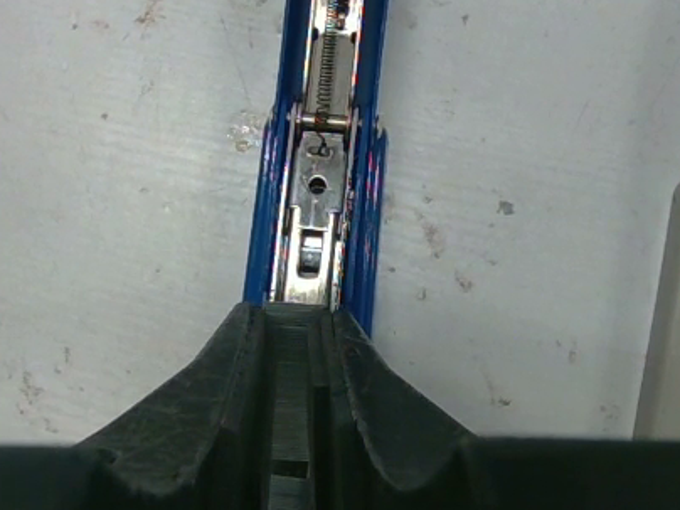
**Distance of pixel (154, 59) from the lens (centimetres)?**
19.5 cm from the camera.

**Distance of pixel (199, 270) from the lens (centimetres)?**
It's 19.3 cm away.

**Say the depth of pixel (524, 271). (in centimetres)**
19.3 cm, roughly.

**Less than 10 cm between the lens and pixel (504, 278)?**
no

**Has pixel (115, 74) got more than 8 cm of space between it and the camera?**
yes

